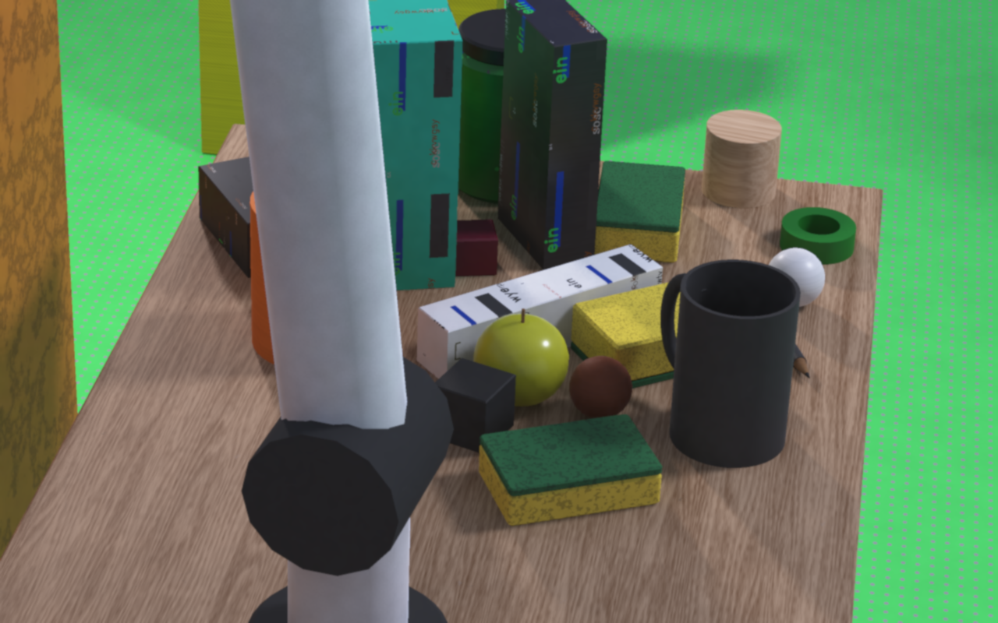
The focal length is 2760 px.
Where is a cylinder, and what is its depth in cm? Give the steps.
Position in the image: (741, 158)
Endpoints: (737, 207), (745, 110)
Size in pixels = sqrt((745 - 737)**2 + (207 - 110)**2) = 97 px
Real size ~ 7.9 cm
Depth = focal length * real size / size in pixels = 2760 * 7.9 / 97 = 224.8 cm
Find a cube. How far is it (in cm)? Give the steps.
Position in the image: (478, 401)
Endpoints: (461, 446), (486, 365)
Size in pixels = sqrt((486 - 461)**2 + (446 - 365)**2) = 85 px
Real size ~ 5.7 cm
Depth = focal length * real size / size in pixels = 2760 * 5.7 / 85 = 185.1 cm
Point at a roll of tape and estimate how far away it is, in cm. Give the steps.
Position in the image: (819, 234)
Endpoints: (780, 231), (855, 239)
Size in pixels = sqrt((855 - 780)**2 + (239 - 231)**2) = 75 px
Real size ~ 5.6 cm
Depth = focal length * real size / size in pixels = 2760 * 5.6 / 75 = 206.1 cm
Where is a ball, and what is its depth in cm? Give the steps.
Position in the image: (600, 387)
Endpoints: (569, 387), (631, 387)
Size in pixels = 631 - 569 = 62 px
Real size ~ 4.2 cm
Depth = focal length * real size / size in pixels = 2760 * 4.2 / 62 = 187.0 cm
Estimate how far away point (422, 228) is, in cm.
198.8
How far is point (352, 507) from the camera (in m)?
1.494
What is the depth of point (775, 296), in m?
1.831
